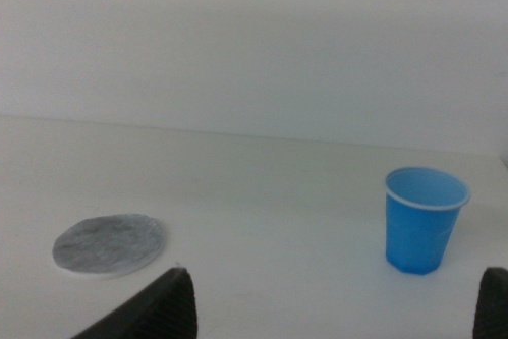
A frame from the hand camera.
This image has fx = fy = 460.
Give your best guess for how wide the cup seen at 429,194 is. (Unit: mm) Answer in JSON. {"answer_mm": 55}
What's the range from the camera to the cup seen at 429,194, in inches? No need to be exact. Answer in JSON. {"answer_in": 16}
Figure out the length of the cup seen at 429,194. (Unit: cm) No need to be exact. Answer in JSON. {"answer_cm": 9}
